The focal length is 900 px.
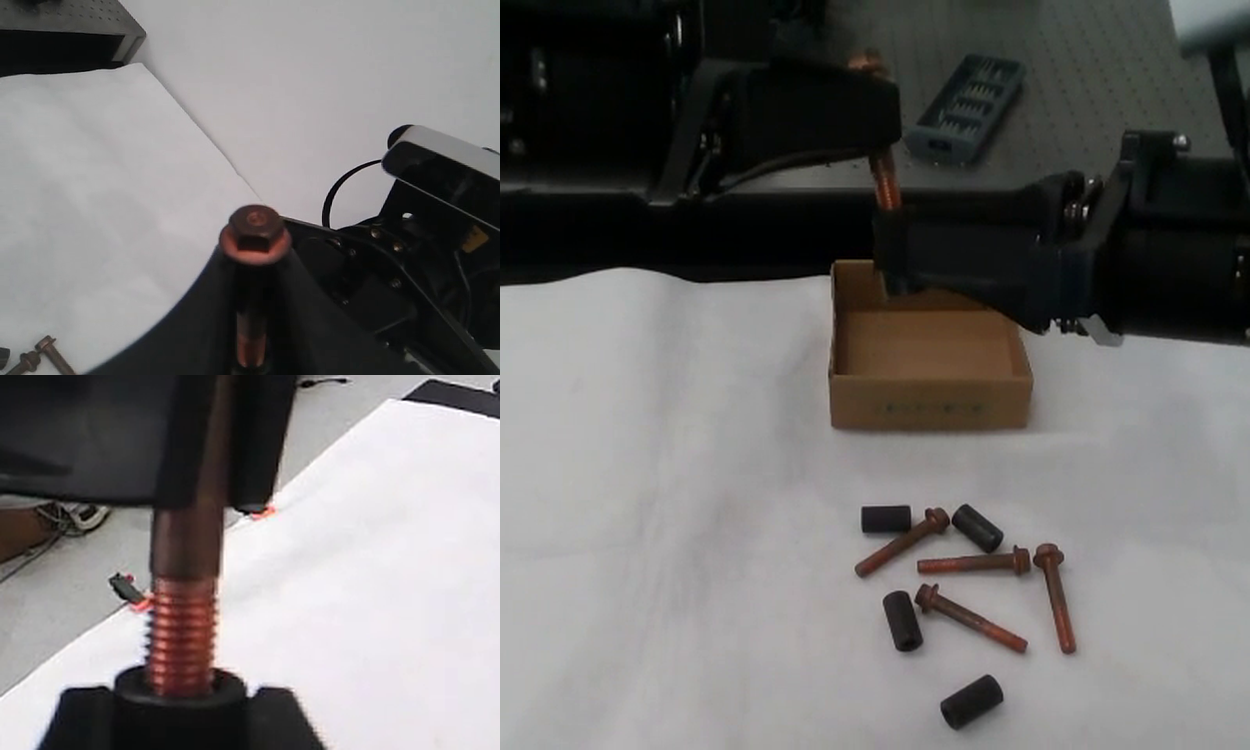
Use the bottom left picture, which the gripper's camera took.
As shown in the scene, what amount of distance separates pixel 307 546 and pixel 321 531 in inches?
0.70

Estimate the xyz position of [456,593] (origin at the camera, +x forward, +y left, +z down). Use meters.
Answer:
(0.592, -0.132, 0.019)

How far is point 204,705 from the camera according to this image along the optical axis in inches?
4.13

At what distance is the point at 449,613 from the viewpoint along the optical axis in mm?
583

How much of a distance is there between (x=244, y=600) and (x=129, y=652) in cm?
9.7

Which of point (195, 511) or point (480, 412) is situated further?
point (480, 412)

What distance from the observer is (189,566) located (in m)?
0.106

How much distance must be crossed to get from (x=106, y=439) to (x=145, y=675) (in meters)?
0.029

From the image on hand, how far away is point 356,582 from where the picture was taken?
2.112 ft

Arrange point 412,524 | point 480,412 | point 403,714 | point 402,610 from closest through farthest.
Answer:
1. point 403,714
2. point 402,610
3. point 412,524
4. point 480,412

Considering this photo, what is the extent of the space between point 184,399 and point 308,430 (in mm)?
2326

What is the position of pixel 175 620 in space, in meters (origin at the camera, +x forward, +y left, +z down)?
(0.107, 0.009, 0.007)

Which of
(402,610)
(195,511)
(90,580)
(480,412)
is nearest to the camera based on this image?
(195,511)

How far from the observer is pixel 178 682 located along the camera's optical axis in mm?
107

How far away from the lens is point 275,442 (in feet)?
0.372

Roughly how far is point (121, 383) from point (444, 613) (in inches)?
19.76

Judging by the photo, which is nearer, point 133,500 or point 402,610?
point 133,500

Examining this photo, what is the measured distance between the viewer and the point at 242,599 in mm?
685

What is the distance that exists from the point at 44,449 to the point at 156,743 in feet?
0.128

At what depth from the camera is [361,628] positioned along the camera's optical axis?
60.6 centimetres

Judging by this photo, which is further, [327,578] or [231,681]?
[327,578]

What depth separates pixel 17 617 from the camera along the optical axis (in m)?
2.304

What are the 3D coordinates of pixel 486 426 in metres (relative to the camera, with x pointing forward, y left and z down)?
(0.724, -0.187, -0.109)
